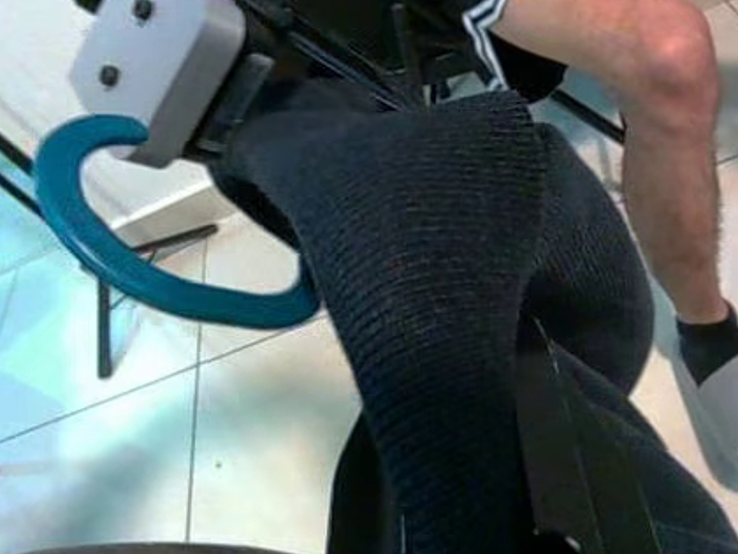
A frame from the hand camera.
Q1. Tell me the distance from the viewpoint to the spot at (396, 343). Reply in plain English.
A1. Depth: 6.9 cm.

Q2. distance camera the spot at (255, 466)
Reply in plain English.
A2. Its depth is about 110.2 cm.

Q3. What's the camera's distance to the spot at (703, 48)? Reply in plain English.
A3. The camera is 61.2 cm from the spot at (703, 48).

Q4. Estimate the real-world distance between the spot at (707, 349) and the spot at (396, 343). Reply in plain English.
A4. They're about 82.9 cm apart.

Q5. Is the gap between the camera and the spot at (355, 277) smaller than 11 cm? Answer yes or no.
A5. Yes

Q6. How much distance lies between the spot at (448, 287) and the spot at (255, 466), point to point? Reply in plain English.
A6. Straight line: 108.2 cm.

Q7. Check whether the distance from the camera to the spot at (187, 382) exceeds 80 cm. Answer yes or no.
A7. Yes

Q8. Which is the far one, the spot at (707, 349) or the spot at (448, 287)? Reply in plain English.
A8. The spot at (707, 349) lies farther out.

